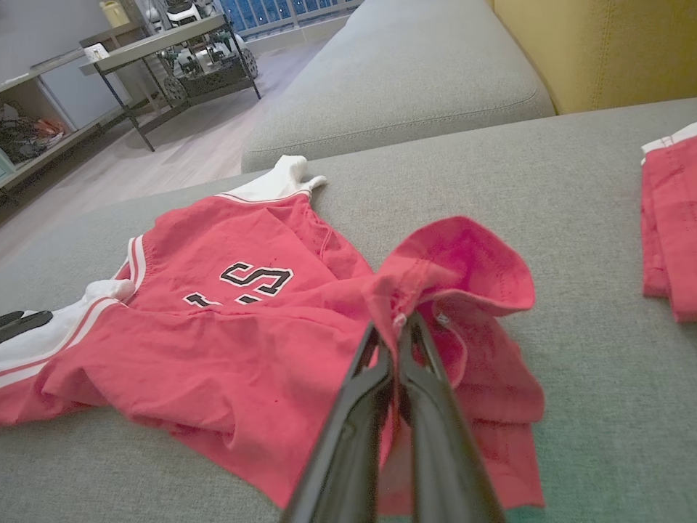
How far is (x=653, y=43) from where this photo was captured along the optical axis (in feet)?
1.217

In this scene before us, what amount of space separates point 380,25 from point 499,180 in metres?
0.972

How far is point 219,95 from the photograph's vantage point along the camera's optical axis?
2.265 metres

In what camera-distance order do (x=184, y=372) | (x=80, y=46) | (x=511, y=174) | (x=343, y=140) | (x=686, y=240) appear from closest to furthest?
(x=686, y=240) → (x=184, y=372) → (x=511, y=174) → (x=343, y=140) → (x=80, y=46)

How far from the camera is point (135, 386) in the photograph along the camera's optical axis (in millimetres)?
210

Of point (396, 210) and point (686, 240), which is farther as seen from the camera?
point (396, 210)

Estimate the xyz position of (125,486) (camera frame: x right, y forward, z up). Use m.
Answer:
(-0.121, 0.207, -0.122)

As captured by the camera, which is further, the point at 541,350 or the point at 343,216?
the point at 343,216

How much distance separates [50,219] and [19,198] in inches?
26.85

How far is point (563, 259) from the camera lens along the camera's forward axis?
0.206 meters

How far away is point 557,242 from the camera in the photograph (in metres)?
0.216

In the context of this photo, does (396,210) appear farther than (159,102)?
No

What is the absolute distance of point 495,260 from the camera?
13.7cm

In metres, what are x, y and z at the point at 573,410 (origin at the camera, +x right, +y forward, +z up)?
(0.101, 0.152, -0.067)

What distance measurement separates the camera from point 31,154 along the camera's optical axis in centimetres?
203.4

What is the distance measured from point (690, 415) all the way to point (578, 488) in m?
0.058

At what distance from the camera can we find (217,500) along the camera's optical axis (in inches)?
7.26

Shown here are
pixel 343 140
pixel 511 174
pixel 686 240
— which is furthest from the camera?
pixel 343 140

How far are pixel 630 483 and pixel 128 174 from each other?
2.119 m

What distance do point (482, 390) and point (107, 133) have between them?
3193 mm

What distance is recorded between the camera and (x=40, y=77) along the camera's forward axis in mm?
2006

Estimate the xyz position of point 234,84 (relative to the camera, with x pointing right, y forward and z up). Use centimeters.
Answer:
(-68.2, 226.3, 106.8)

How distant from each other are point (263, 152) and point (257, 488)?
0.560 m
